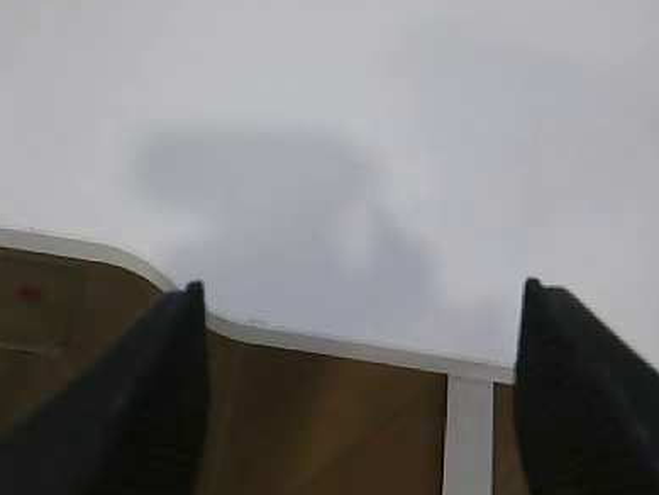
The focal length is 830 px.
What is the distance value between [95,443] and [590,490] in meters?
0.052

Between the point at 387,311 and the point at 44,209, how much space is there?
0.496ft

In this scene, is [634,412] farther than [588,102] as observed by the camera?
No

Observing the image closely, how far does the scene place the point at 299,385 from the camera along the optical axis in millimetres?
1218

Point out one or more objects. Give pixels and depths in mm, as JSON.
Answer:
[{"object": "white table leg", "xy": [466, 489], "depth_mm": 1171}]

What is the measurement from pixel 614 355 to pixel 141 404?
0.053m

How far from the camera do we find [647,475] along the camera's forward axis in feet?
0.245

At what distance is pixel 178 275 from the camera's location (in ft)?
1.161

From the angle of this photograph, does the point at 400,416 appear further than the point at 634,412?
Yes

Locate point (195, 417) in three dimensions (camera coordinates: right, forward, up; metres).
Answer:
(-0.018, 0.114, -0.022)

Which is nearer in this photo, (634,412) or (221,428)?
(634,412)

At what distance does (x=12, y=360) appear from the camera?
117.4 centimetres

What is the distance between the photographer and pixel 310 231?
0.371 m

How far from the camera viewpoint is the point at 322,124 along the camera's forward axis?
398 millimetres

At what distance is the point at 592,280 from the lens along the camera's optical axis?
0.378m

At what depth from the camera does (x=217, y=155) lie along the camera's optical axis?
382 mm

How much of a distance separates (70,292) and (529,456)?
1178 millimetres

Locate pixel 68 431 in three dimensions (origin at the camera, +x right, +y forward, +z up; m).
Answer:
(-0.025, 0.084, -0.018)
